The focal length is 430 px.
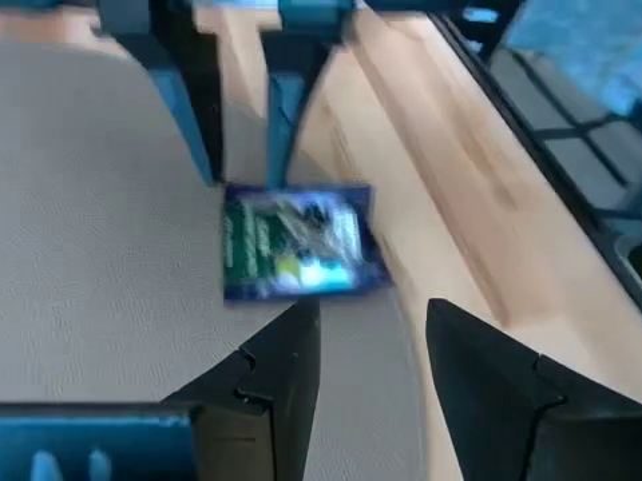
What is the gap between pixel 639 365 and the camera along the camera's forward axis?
20.8 centimetres

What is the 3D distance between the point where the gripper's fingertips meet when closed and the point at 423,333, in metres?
0.095

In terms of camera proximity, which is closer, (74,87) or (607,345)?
(607,345)

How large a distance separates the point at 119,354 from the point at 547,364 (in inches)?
5.89

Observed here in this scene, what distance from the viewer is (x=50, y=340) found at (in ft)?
0.537

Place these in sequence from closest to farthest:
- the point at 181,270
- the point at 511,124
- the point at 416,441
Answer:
1. the point at 416,441
2. the point at 181,270
3. the point at 511,124

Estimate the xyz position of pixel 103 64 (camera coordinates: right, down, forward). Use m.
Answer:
(-0.125, -0.101, 0.256)

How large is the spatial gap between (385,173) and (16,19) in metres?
0.234

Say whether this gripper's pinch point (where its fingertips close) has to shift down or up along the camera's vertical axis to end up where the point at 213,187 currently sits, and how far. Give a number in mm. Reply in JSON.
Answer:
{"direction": "up", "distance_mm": 46}

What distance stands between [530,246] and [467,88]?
145 mm

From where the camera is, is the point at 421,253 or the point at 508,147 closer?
the point at 421,253

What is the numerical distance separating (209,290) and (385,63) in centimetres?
22.5

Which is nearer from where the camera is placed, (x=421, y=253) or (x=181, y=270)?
(x=181, y=270)

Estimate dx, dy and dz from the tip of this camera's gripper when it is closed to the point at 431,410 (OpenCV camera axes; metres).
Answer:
(0.030, 0.050, 0.067)

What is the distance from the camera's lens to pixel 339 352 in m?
0.183

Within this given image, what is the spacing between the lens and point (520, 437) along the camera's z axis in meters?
0.063

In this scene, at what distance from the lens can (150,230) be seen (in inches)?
7.82

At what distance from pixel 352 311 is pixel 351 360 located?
0.074ft

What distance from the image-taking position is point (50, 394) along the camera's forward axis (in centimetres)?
15.3

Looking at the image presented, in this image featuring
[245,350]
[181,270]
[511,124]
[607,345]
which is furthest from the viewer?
[511,124]

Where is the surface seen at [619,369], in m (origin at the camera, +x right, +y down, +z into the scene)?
(0.148, 0.064, 0.204)

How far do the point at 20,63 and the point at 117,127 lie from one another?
0.227 feet

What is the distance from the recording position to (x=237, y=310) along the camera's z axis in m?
0.184

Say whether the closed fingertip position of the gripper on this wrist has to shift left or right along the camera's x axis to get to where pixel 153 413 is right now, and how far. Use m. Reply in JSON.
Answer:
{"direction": "left", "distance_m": 0.029}

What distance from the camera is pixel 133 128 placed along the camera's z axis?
23.2 cm

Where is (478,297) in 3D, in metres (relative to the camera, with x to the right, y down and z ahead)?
(0.079, 0.029, 0.213)

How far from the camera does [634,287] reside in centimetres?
22.8
